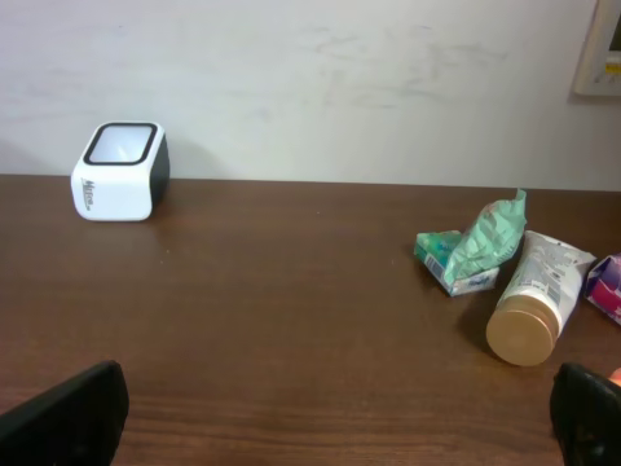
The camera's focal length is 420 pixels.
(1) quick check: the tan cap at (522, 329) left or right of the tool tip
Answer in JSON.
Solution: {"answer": "right"}
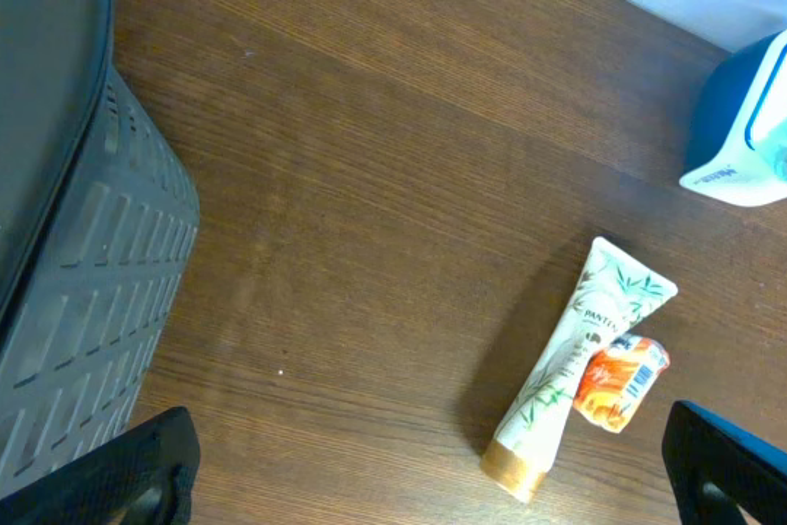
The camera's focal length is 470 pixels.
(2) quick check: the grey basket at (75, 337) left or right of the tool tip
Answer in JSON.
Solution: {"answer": "left"}
